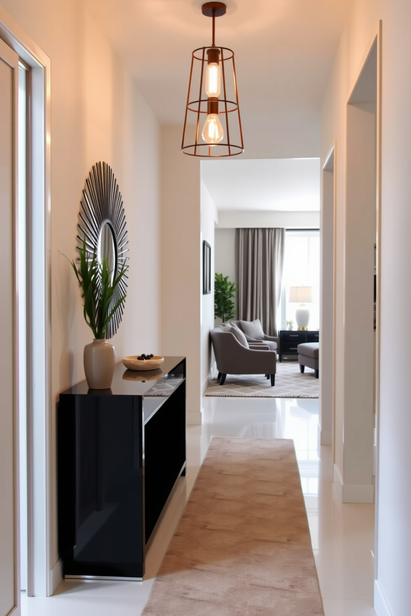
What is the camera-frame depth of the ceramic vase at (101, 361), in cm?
246.7
